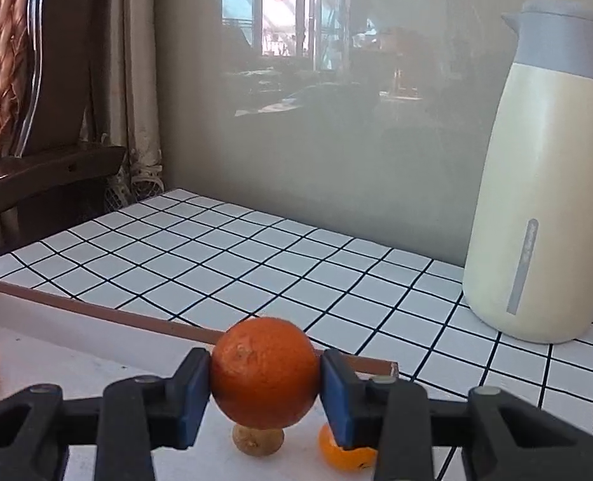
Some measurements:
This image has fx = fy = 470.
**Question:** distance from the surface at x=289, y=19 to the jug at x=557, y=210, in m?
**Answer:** About 0.390m.

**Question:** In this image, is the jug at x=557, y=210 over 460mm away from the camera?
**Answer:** no

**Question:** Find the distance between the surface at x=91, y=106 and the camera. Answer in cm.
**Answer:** Roughly 65.2cm.

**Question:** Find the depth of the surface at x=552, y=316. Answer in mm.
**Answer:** About 339mm.

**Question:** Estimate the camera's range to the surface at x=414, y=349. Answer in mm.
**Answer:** Its depth is about 351mm.

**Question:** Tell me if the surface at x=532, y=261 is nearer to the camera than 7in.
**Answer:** no

